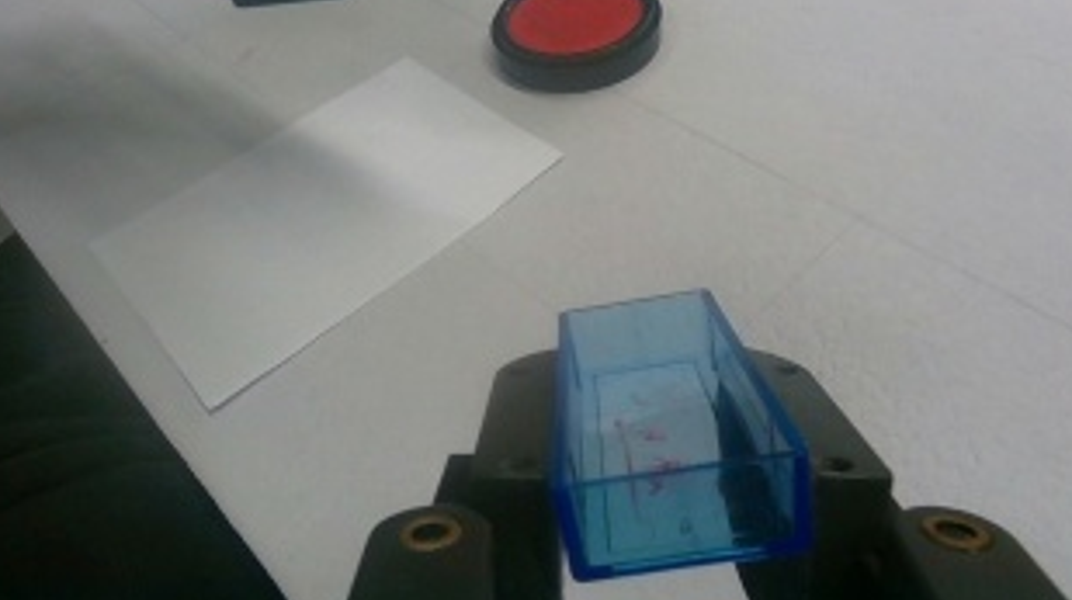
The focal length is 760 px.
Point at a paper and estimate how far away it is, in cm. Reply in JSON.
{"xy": [279, 241], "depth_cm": 26.6}
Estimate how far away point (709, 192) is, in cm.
25.5
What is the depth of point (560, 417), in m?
0.091
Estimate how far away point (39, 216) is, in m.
0.290
